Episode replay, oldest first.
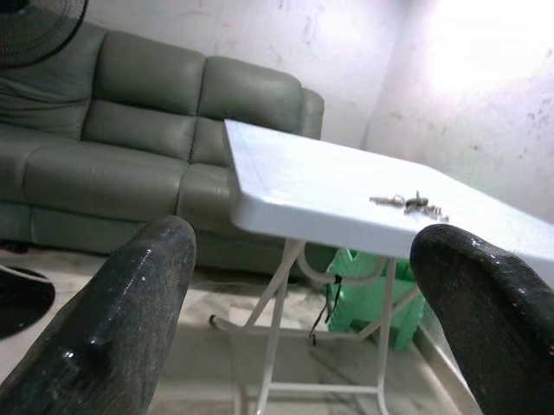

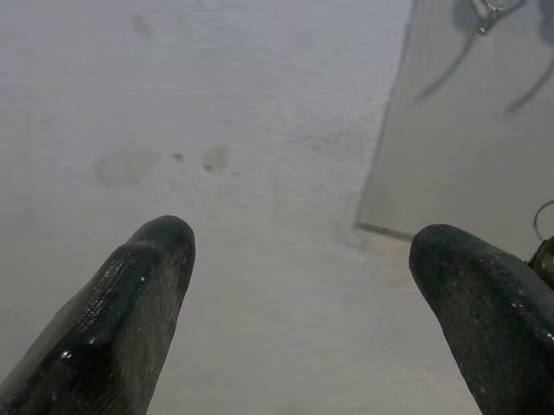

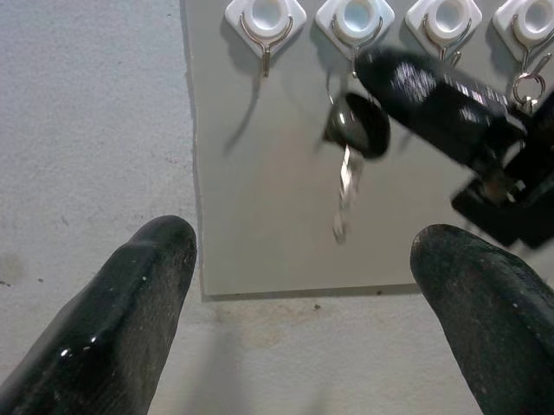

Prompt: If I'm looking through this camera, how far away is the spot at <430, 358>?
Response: approx. 0.32 meters

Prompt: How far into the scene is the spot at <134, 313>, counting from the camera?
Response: approx. 0.06 meters

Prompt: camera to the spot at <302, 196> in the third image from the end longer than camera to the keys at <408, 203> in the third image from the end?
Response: no

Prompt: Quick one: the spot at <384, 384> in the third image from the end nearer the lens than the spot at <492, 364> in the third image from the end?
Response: no

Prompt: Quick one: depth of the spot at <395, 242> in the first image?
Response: approx. 0.46 meters

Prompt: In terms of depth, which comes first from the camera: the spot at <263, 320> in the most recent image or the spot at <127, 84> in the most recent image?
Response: the spot at <127, 84> in the most recent image

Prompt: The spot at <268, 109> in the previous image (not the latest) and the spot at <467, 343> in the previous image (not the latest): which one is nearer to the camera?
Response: the spot at <467, 343> in the previous image (not the latest)

